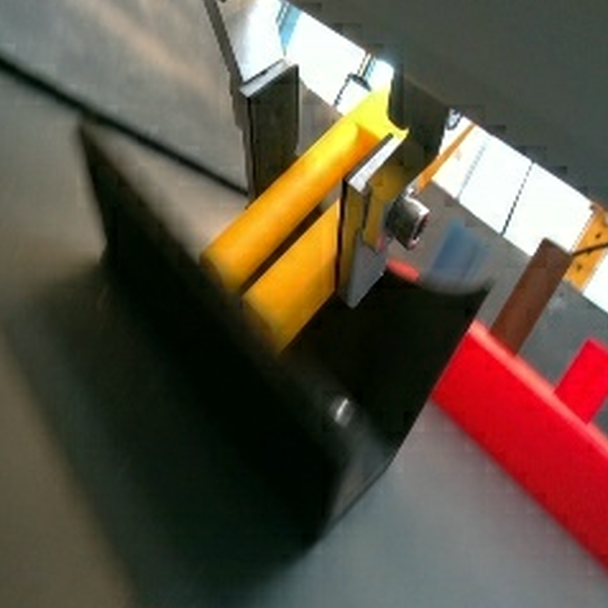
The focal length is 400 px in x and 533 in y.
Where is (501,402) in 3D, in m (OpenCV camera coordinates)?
(0.146, 0.055, 0.296)

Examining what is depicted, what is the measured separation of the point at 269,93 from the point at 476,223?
52.9cm

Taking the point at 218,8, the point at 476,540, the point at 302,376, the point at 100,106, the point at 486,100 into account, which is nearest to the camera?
the point at 486,100

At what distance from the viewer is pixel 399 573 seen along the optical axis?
0.131 meters

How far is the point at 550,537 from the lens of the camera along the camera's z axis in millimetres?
249

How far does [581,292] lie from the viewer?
20.77 inches

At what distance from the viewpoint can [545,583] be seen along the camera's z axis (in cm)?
19.5

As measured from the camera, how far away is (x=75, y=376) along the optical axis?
0.106m

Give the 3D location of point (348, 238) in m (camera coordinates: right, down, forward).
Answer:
(0.013, -0.014, 0.115)

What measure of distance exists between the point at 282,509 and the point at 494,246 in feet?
1.781

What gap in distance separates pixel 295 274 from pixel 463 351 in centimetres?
22.1

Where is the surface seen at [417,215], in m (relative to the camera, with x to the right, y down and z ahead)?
(0.031, -0.018, 0.109)

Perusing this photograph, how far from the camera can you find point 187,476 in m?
0.105

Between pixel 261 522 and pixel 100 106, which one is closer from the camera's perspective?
pixel 261 522

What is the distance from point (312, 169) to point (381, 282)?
5.4 cm

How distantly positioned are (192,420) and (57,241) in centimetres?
7.9

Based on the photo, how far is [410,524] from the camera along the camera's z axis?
0.157 meters

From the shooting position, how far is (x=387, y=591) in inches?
4.75

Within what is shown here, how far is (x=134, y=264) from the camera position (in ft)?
0.444

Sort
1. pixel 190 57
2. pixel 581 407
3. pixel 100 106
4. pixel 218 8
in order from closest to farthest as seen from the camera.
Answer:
pixel 218 8, pixel 100 106, pixel 581 407, pixel 190 57

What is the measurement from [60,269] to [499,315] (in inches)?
17.42

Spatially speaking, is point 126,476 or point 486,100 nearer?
point 486,100

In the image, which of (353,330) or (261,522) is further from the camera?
(353,330)
